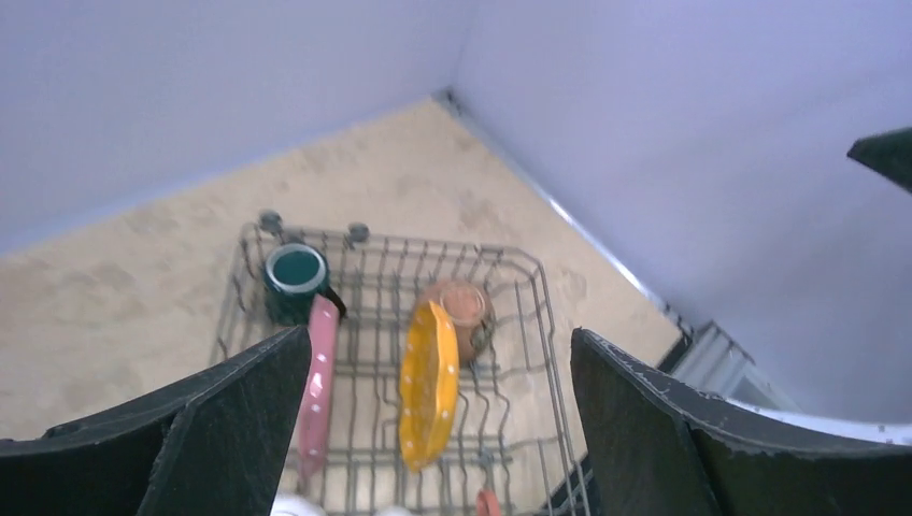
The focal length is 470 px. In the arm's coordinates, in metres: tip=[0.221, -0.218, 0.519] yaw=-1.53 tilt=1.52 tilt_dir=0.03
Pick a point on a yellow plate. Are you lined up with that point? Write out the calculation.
Yellow plate: pixel (435, 398)
Going straight down, the gripper lands: below the picture
Error right in the picture ≈ 0.056 m
Error up in the picture ≈ 0.113 m
Picture right, in the arm's axes = (cos(yaw), sin(yaw)) = (cos(-1.53), sin(-1.53)) = (0.041, -0.999)
Picture up, in the arm's axes = (-sin(yaw), cos(yaw)) = (0.999, 0.041)
Move = error right × picture right + error up × picture up = 0.056 × (0.041, -0.999) + 0.113 × (0.999, 0.041) = (0.115, -0.051) m
Target = tip + move = (0.221, -0.218) + (0.115, -0.051) = (0.336, -0.269) m
Length of the move = √(0.115² + (-0.051)²) = 0.126 m
Lined up (within 0.02 m)? 0.126 ≥ 0.02, so no
